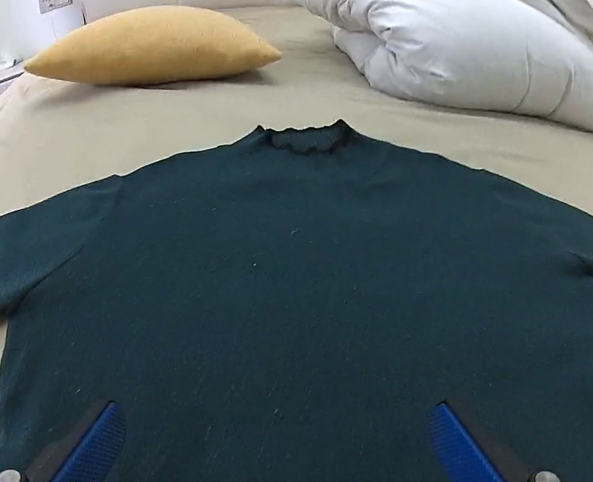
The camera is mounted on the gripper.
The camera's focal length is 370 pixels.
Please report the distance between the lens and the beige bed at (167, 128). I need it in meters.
Approximately 0.40 m.
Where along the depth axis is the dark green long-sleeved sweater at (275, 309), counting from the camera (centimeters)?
It's roughly 22 cm from the lens.
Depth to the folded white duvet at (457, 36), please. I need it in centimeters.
Approximately 44 cm.
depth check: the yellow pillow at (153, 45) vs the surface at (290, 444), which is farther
Probably the yellow pillow at (153, 45).
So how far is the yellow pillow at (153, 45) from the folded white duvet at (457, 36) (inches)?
Roughly 17 in.
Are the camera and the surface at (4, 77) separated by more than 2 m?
no
